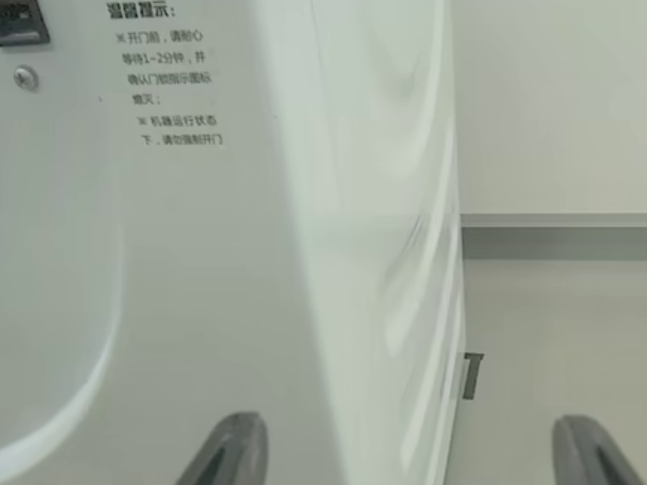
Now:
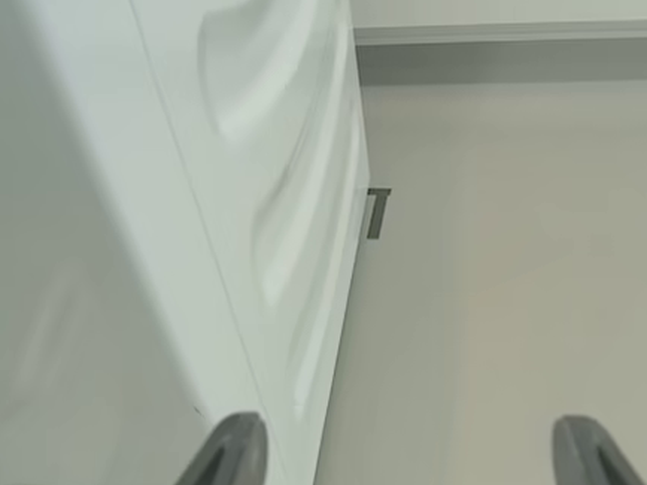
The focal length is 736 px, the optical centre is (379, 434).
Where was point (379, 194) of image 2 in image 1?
[473, 358]
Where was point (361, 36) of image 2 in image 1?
[467, 220]
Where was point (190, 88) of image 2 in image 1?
[375, 319]
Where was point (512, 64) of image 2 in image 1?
[590, 243]
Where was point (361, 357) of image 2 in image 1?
out of view
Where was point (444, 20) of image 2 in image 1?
[533, 210]
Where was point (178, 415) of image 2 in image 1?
out of view
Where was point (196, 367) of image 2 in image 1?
out of view
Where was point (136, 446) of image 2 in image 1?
out of view
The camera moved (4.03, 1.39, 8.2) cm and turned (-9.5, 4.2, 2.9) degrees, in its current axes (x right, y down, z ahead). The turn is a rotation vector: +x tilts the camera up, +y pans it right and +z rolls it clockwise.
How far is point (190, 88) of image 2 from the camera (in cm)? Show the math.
In image 1: (375, 319)
Lens distortion: small
With the camera's turn undone = (375, 319) rotated by (9.5, -4.2, -2.9) degrees = (310, 191)
Parallax in x = 310 − 190 = 120 px
Pixels from centre = 310 − 379 = -69 px
Depth = (focal length × move right − pixels from centre × move ahead) ÷ parallax = (736 × 4.03 − (-69) × 8.2) ÷ 120 = (2966.08 − (-565.8)) ÷ 120 = 3531.88 ÷ 120 = 29.4 cm
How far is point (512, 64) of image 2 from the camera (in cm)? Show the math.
In image 1: (590, 243)
Lens distortion: small
With the camera's turn undone = (590, 243) rotated by (9.5, -4.2, -2.9) degrees = (530, 101)
Parallax in y = 101 − 64 = 37 px
Pixels from centre = 101 − 434 = -333 px
Depth = (focal length × move down − pixels from centre × move ahead) ÷ parallax = (736 × 1.39 − (-333) × 8.2) ÷ 37 = (1023.04 − (-2730.6)) ÷ 37 = 3753.64 ÷ 37 = 101.4 cm
